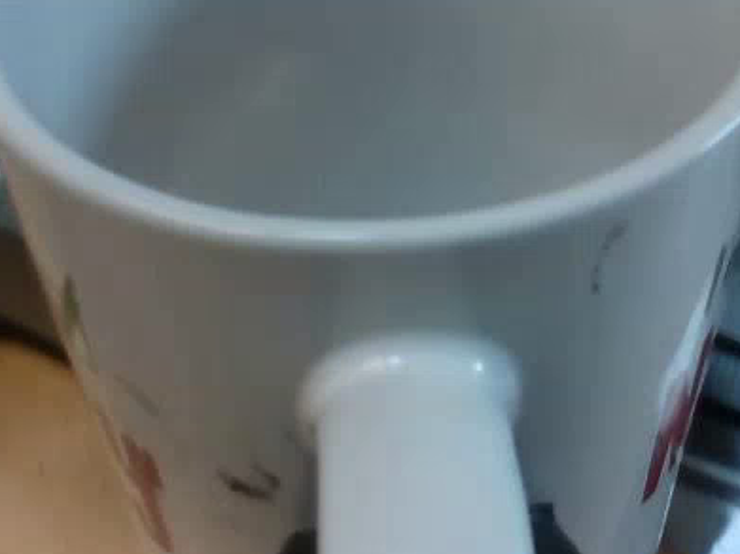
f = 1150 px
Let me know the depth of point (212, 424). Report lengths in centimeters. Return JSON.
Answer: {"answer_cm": 11.5}
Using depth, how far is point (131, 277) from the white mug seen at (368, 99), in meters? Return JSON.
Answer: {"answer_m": 0.081}
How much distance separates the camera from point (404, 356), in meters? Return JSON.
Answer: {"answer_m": 0.100}
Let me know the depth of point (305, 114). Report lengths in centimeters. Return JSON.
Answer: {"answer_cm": 17.8}
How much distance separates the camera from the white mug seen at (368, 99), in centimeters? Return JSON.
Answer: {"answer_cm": 17.8}
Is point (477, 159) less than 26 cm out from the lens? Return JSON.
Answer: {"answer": true}
